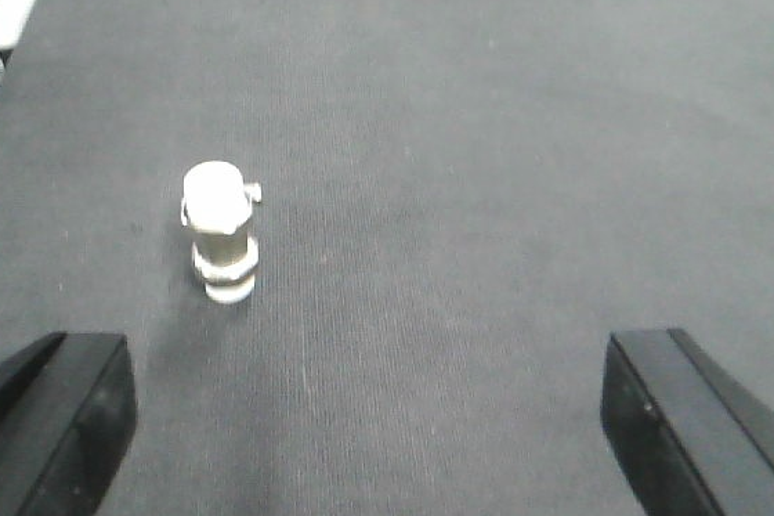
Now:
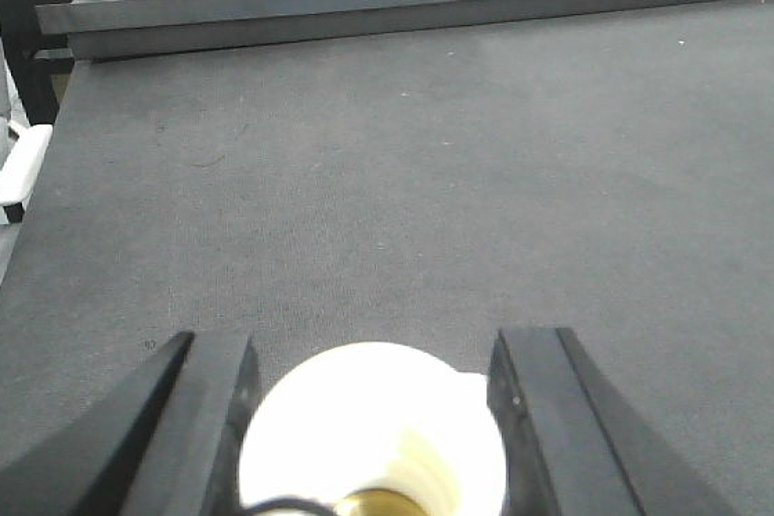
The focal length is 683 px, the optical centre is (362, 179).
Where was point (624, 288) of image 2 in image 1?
[678, 236]
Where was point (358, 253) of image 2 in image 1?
[381, 158]
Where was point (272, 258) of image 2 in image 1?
[284, 150]
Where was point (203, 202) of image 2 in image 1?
[211, 76]
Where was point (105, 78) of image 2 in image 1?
out of view
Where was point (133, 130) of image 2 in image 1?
out of view
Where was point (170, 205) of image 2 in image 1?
[173, 74]
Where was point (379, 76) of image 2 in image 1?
out of view
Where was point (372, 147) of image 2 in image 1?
[408, 38]
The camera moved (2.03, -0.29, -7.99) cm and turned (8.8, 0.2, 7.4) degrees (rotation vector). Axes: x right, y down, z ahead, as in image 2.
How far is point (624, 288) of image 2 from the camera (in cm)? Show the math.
Same point in image 1: (678, 236)
Lens distortion: small
With the camera's turn undone = (678, 236) rotated by (-8.8, -0.2, -7.4) degrees = (693, 301)
Shift in x = 693 − 624 = 69 px
Pixels from centre = 693 − 362 = 331 px
Depth = (focal length × move right − pixels from centre × move ahead) ÷ shift = (683 × 2.03 − 331 × (-7.99)) ÷ 69 = (1386.49 − (-2644.69)) ÷ 69 = 4031.18 ÷ 69 = 58.4 cm
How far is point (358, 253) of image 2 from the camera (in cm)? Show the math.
Same point in image 1: (381, 158)
Lens distortion: small
With the camera's turn undone = (381, 158) rotated by (-8.8, -0.2, -7.4) degrees = (383, 261)
Shift in x = 383 − 358 = 25 px
Pixels from centre = 383 − 362 = 21 px
Depth = (focal length × move right − pixels from centre × move ahead) ÷ shift = (683 × 2.03 − 21 × (-7.99)) ÷ 25 = (1386.49 − (-167.79)) ÷ 25 = 1554.28 ÷ 25 = 62.2 cm
